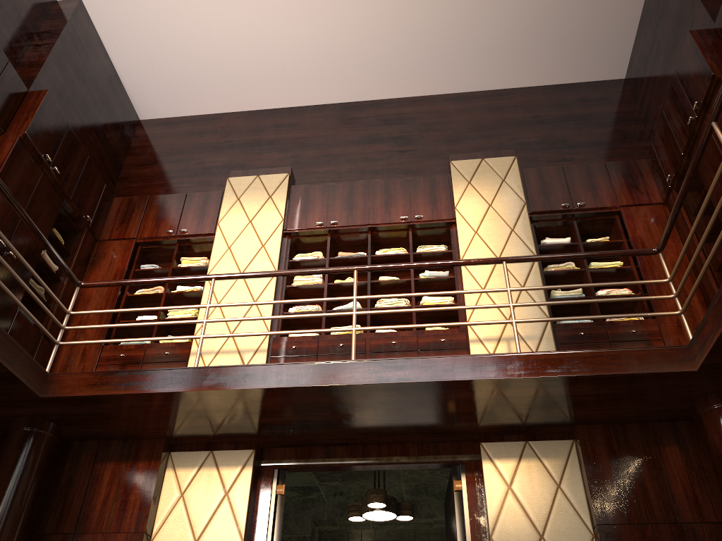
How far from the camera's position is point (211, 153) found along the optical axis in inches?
266

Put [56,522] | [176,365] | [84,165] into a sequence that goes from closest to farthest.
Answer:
[56,522], [176,365], [84,165]

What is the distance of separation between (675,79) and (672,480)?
3.00m

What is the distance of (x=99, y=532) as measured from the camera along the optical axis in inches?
153

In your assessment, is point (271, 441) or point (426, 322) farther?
point (426, 322)

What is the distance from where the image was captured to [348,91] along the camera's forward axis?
6.93m

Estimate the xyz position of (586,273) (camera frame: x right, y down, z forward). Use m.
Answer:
(1.78, 0.02, 4.93)

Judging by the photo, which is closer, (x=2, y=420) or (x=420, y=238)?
(x=2, y=420)

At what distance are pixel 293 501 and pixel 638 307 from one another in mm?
3322

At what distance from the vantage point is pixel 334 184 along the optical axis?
5.79 metres

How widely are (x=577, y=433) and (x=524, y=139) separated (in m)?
3.38

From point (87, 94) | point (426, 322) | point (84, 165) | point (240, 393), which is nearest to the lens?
point (240, 393)

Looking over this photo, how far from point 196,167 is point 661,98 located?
4637 mm

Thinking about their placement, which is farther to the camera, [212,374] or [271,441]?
[271,441]

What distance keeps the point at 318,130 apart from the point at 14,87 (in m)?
2.95

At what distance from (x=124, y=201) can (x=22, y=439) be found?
2.67 meters

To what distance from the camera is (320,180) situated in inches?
248

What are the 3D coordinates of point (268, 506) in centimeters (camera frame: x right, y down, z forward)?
(-60, 154, 409)

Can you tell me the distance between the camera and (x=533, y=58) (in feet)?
21.5

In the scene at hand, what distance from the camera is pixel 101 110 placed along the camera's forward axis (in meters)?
6.39

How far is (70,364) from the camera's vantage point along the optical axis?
487 centimetres

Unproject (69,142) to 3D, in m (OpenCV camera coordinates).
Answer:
(-2.47, -1.08, 5.29)

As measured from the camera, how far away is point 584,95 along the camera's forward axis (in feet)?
21.8
